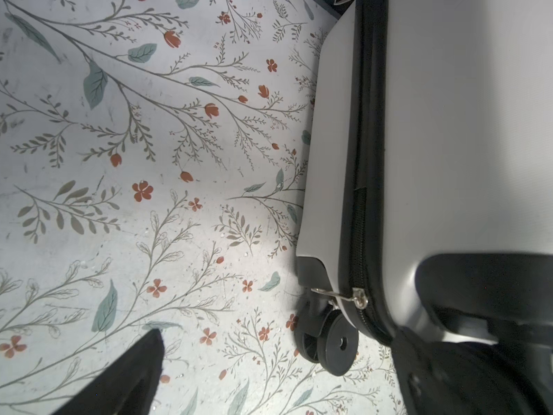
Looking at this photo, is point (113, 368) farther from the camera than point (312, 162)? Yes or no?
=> no
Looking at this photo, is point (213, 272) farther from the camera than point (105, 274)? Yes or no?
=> yes
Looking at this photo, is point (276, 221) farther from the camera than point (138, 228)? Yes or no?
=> yes
